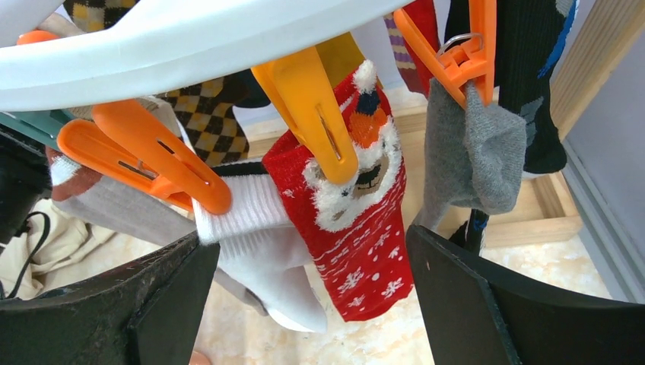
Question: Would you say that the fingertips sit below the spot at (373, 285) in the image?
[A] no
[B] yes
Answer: A

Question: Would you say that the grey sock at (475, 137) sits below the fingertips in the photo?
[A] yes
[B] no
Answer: B

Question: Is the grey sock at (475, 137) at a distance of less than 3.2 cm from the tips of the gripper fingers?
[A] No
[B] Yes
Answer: A

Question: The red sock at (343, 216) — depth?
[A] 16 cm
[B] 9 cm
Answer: A

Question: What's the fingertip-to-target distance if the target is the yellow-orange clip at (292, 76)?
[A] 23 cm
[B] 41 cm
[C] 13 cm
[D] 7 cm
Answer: D

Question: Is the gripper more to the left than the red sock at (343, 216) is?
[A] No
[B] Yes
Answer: B

